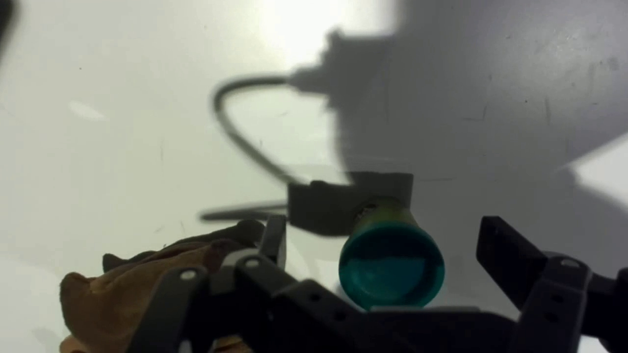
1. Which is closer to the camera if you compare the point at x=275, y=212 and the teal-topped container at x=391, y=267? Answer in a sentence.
The teal-topped container at x=391, y=267 is the nearer one.
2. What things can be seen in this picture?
A round-topped container, a crumpled cloth-like item, black gripper parts and several shadows on a pale surface are in view.
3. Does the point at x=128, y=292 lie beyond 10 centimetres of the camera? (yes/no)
yes
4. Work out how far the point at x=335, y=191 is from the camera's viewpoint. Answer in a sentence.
That's 22.2 centimetres.
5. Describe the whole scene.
A gripper's black jaws reach in from the bottom of the view over a shiny, scuffed white surface. A container with a round teal top stands near the jaws, and a crumpled brown item lies at the lower left. Dark shadows fall across much of the surface, and a bright glare shows at the top.
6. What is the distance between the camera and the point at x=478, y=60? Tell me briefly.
Looks like 18.9 centimetres.
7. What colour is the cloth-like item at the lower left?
It is brown.
